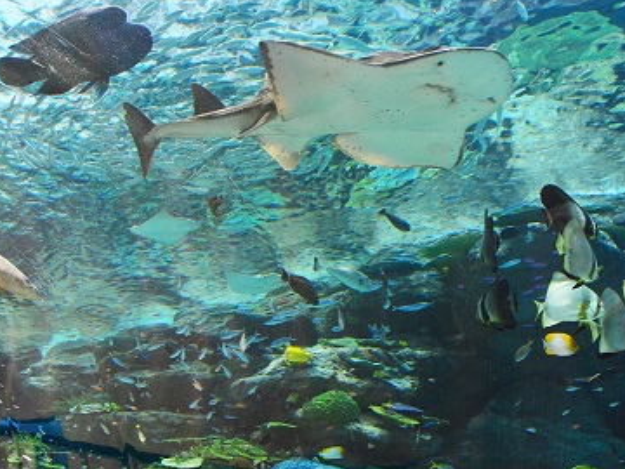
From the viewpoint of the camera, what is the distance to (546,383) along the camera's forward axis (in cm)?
868

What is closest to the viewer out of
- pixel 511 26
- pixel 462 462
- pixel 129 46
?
pixel 129 46

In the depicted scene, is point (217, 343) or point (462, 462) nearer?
point (462, 462)

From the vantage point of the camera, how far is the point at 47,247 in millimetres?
10535

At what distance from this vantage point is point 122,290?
12114 millimetres

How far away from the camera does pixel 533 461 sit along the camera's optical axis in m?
8.24

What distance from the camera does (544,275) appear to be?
29.9 feet

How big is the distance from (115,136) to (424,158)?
4.61m

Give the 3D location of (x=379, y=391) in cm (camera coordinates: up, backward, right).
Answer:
(-233, -898, 98)

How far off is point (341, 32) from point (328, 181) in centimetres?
285

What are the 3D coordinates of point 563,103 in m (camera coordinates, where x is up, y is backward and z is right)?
(1.51, -7.17, 2.90)

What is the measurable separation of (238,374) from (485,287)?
438 cm

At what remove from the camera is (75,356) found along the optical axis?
12925 mm

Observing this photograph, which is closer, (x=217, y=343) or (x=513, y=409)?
(x=513, y=409)

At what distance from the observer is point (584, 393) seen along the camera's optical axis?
28.6 ft

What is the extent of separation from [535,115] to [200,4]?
4.11 m

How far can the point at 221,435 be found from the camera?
393 inches

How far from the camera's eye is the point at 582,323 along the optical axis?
456cm

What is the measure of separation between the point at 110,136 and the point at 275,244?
12.2ft

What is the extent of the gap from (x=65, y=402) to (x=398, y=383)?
7311 mm

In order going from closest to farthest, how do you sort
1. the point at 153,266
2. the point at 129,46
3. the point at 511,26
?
the point at 129,46, the point at 511,26, the point at 153,266

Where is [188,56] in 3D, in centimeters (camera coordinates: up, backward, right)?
(194, -661, -136)

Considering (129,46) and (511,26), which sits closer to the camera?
(129,46)
